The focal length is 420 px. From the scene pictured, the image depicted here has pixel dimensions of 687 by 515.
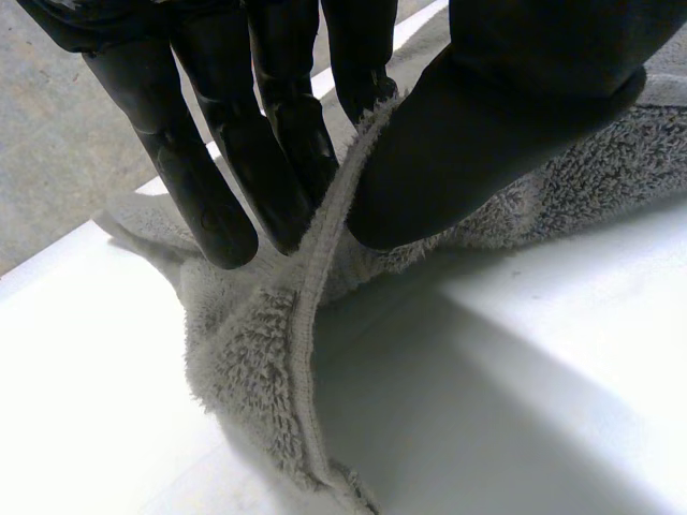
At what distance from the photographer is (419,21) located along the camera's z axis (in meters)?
0.662

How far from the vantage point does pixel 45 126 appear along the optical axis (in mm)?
531

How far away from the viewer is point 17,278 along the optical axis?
1.651 ft

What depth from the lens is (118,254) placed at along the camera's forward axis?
44.1 centimetres

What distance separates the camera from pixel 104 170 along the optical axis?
1.891 feet

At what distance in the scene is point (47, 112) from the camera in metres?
0.528

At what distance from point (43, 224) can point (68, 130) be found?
5.18 inches

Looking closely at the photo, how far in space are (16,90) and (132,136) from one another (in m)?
0.132

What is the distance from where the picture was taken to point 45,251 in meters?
0.540

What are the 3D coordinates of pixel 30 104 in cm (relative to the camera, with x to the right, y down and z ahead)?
(-38.9, -19.4, 51.8)

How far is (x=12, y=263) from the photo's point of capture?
562 millimetres

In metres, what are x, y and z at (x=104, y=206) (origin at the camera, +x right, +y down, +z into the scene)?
(-0.337, -0.077, 0.589)
